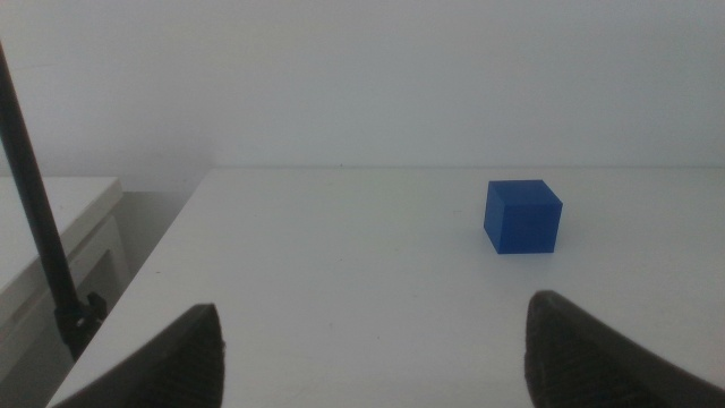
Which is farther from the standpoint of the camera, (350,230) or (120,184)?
(120,184)

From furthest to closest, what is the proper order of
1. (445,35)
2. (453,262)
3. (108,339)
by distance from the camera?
(445,35)
(453,262)
(108,339)

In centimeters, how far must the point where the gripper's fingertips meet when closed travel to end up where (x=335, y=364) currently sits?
24.3

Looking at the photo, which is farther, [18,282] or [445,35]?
[445,35]

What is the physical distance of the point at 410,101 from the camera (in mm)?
610

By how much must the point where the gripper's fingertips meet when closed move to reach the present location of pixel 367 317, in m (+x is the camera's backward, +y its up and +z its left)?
(-0.272, -0.056, 0.000)

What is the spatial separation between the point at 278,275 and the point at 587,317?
36.4cm

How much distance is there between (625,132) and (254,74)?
17.68 inches

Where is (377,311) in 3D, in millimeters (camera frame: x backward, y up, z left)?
(-399, -83, -12)

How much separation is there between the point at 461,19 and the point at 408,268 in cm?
29.1

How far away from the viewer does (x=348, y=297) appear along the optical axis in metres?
0.414

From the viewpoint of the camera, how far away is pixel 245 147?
0.644 metres

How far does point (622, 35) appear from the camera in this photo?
22.47 inches

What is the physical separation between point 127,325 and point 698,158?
657 millimetres

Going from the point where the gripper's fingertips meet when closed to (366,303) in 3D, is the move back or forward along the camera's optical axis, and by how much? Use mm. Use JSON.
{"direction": "forward", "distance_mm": 289}

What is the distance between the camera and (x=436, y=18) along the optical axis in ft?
1.856

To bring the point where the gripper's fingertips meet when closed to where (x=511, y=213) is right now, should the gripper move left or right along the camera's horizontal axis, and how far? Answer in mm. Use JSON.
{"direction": "right", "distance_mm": 125}

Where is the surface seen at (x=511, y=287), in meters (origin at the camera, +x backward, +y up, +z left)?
(-0.424, -0.069, -0.123)

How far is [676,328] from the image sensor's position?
0.377m

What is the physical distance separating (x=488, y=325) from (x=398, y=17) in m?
0.353

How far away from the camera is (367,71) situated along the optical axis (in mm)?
595

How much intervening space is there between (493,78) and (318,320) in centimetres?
36.2

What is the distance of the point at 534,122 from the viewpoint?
0.620m

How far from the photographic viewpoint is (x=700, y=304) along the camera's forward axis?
40.0cm

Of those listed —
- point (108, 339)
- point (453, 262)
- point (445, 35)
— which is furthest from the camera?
point (445, 35)

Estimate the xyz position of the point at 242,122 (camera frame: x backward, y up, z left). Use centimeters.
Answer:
(-62.9, 9.9, 14.6)
